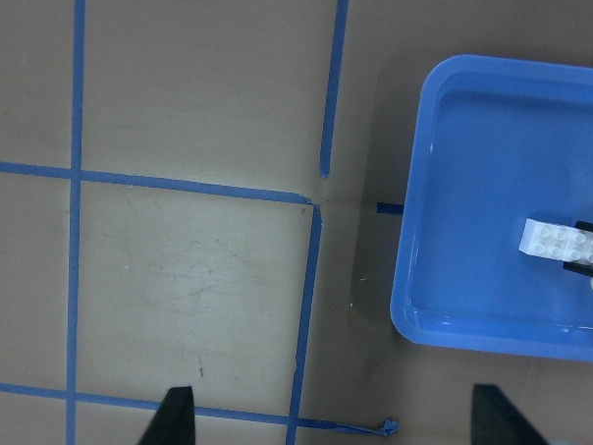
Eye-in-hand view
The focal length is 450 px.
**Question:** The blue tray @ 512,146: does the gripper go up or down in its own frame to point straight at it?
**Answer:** Up

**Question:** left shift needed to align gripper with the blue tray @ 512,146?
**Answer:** No

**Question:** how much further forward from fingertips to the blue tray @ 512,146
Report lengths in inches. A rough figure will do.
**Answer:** 11 in

